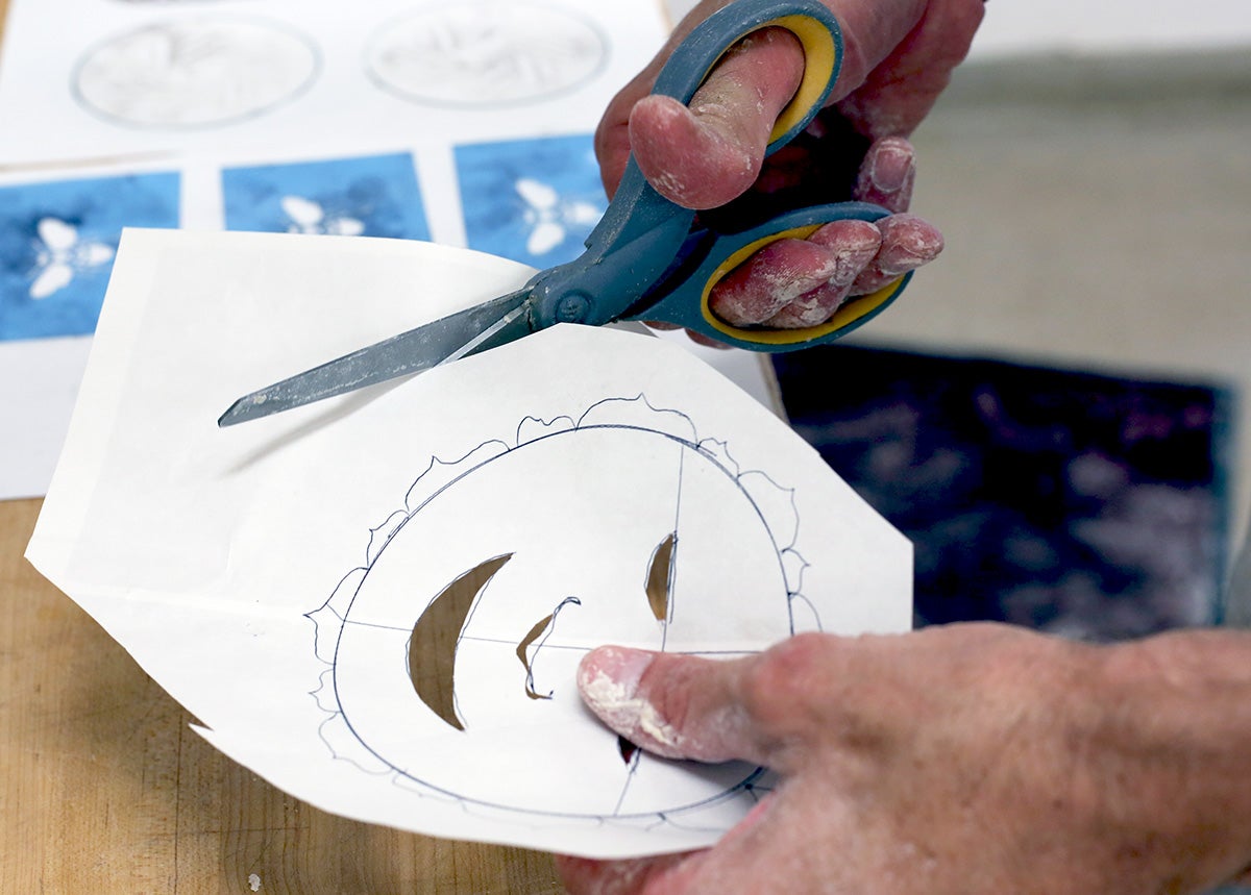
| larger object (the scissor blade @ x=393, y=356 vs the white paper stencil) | the white paper stencil |
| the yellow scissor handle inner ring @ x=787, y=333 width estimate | 40 millimetres |
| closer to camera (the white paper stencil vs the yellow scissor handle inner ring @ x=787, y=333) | the white paper stencil |
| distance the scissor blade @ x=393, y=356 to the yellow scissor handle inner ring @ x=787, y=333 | 149 millimetres |
